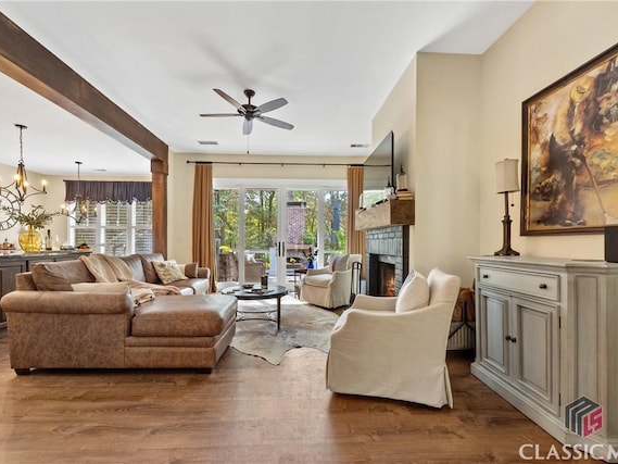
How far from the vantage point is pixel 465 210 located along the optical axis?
3242 millimetres

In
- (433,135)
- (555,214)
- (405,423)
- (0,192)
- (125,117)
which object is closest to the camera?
(405,423)

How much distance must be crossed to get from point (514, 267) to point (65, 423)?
2968 mm

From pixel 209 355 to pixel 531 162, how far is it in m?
2.97

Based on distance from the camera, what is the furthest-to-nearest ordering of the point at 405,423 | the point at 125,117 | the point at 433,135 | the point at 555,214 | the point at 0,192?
the point at 0,192 > the point at 125,117 > the point at 433,135 > the point at 555,214 > the point at 405,423

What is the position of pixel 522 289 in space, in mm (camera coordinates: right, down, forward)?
(1356, 365, 2129)

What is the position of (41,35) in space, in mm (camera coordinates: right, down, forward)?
(-2183, -1605, 2706)

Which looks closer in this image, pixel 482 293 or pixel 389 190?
pixel 482 293

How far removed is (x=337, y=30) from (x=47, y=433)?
3.41m

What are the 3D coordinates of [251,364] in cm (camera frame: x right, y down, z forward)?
(-51, 116, 292)

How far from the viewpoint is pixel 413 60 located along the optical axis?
10.5 ft

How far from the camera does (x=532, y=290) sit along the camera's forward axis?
204 centimetres

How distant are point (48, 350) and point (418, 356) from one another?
2860 mm

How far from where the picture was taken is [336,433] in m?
1.91

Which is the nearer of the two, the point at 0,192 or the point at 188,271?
the point at 188,271

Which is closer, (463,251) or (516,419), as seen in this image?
(516,419)

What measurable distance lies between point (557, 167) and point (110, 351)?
12.0ft

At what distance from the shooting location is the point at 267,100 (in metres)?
4.14

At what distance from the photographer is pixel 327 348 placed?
132 inches

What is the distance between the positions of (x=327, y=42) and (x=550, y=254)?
2453mm

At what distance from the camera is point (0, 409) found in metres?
2.17

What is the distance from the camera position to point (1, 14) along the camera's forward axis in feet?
7.84

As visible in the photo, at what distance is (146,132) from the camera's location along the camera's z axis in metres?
5.11
